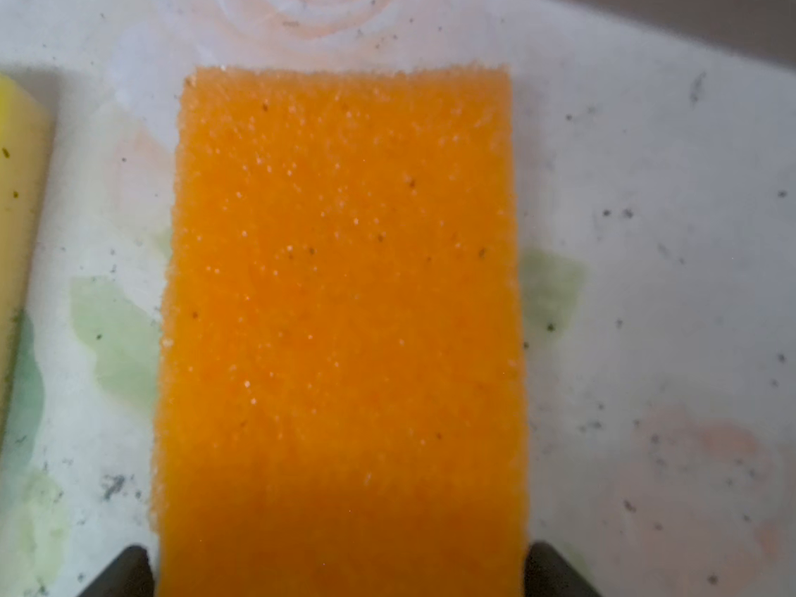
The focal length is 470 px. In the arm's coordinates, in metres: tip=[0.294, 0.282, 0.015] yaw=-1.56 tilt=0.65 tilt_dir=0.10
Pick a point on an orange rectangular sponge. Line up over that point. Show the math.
Orange rectangular sponge: at (342, 500)
Going straight down, the gripper lands at: (330, 571)
Error right in the picture ≈ 0.002 m
Error up in the picture ≈ 0.016 m
Picture right, in the arm's axes = (cos(yaw), sin(yaw)) = (cos(-1.56), sin(-1.56)) = (0.011, -1.000)
Picture up, in the arm's axes = (-sin(yaw), cos(yaw)) = (1.000, 0.011)
Move = error right × picture right + error up × picture up = 0.002 × (0.011, -1.000) + 0.016 × (1.000, 0.011) = (0.016, -0.002) m
Target = tip + move = (0.294, 0.282) + (0.016, -0.002) = (0.310, 0.280) m
Length of the move = √(0.016² + (-0.002)²) = 0.016 m
Lined up before the move (within 0.02 m)? 0.016 < 0.02, so yes
